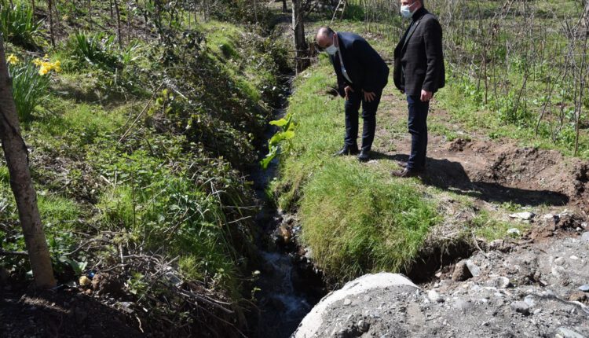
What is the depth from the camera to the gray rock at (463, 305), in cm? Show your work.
Opposite edges: (453, 302), (470, 307)
Real span across the line of sight ~ 12.2 cm
Span in the image = sqrt((470 - 453)**2 + (307 - 302)**2) = 18 px
Focal length ~ 480 px
Distance = focal length * real span / span in the image = 480 * 12.2 / 18 = 325.3 cm
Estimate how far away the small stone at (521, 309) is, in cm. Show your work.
Opposite edges: (511, 304), (529, 311)
Real span across the line of sight ~ 12.6 cm
Span in the image = sqrt((529 - 511)**2 + (311 - 304)**2) = 19 px
Distance = focal length * real span / span in the image = 480 * 12.6 / 19 = 318.3 cm
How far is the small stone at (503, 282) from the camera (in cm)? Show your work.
Opposite edges: (496, 284), (511, 284)
Real span across the line of sight ~ 10.9 cm
Span in the image = 511 - 496 = 15 px
Distance = focal length * real span / span in the image = 480 * 10.9 / 15 = 348.8 cm
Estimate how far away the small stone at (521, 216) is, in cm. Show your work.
Opposite edges: (509, 216), (534, 216)
Real span across the line of sight ~ 22.7 cm
Span in the image = 534 - 509 = 25 px
Distance = focal length * real span / span in the image = 480 * 22.7 / 25 = 435.8 cm
